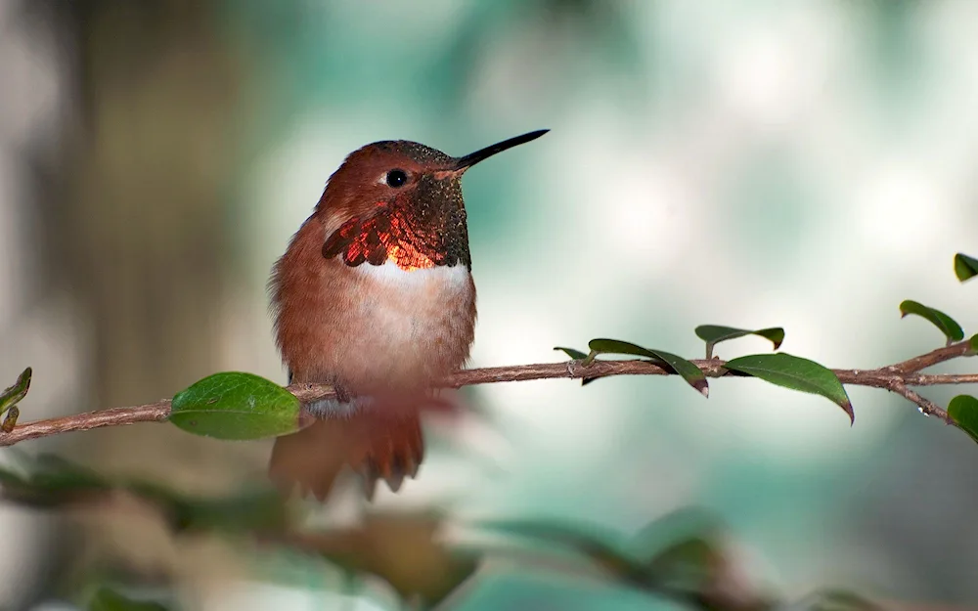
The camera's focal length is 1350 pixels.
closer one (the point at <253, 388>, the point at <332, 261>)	the point at <253, 388>
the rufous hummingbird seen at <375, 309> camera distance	227 mm
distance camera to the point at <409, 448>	254 mm
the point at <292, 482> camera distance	244 mm
